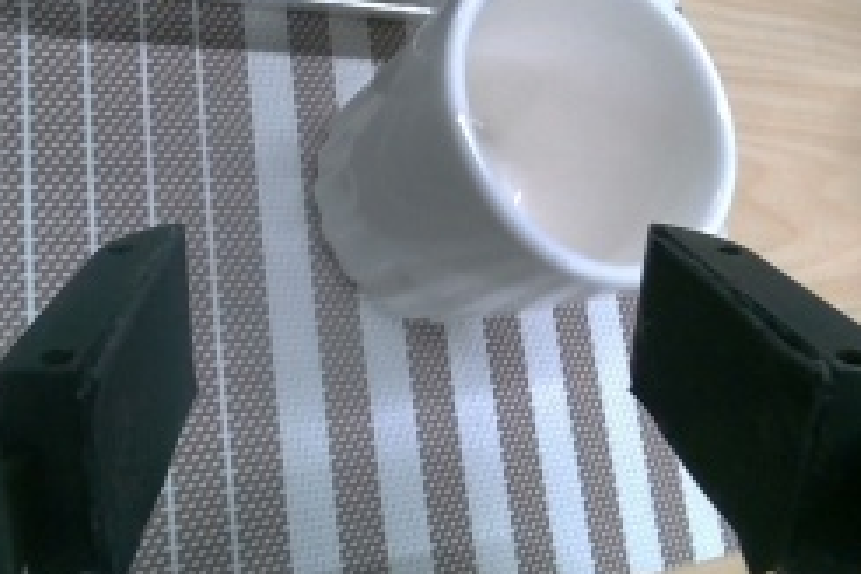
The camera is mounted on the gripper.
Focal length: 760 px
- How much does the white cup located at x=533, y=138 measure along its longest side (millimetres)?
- It's about 86mm long.
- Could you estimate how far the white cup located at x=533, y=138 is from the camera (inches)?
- Around 7.3in.
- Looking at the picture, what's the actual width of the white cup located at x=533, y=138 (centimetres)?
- Around 5.5cm across.
